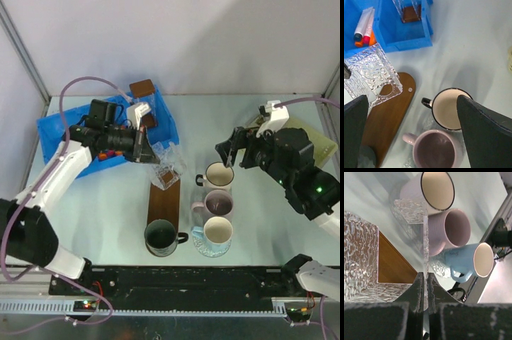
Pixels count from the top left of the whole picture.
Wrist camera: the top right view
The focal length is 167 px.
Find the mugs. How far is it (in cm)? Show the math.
Location: (449, 108)
Edge pixels: (438, 123), (451, 87)
Span in pixels = √((451 - 438)² + (123 - 87)²) = 38 px
Real span ≈ 8.1 cm
Distance from the camera = focal length × real span / span in pixels = 167 × 8.1 / 38 = 35.6 cm
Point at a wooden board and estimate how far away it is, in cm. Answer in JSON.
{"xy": [392, 108], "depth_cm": 46.6}
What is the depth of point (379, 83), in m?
0.34
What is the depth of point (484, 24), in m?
0.50
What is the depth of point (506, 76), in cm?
42.4
